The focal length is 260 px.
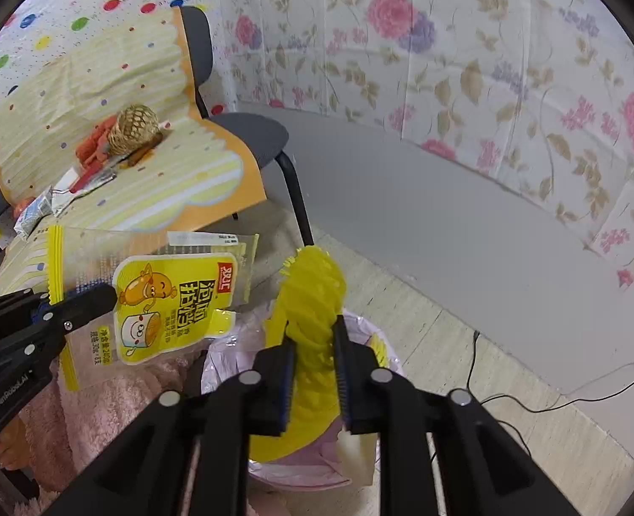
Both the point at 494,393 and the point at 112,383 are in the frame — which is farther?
the point at 494,393

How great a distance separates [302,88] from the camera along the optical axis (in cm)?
58.3

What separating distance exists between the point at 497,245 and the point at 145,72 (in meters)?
0.870

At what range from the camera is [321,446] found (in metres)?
0.284

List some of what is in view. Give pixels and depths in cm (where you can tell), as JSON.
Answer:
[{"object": "yellow foam fruit net", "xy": [308, 301]}, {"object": "pink fluffy rug", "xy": [102, 411]}, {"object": "black cable", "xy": [540, 411]}, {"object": "pink bag", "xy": [363, 327], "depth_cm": 36.0}]

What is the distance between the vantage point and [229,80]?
74.4 centimetres

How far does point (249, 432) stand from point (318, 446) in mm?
303

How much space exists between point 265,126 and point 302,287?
1.182 feet

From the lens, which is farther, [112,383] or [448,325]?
[448,325]

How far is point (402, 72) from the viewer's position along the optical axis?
15.30 inches

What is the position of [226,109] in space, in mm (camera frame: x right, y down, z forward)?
(-331, -553, 814)

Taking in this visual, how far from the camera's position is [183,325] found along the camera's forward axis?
186 mm

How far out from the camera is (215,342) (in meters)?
0.339

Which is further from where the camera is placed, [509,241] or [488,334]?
[488,334]

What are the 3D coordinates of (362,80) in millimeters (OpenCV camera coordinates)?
(98, -381, 460)

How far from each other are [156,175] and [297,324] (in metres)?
0.334

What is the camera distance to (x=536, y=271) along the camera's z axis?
39.8 cm

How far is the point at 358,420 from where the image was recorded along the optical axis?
6.3 cm
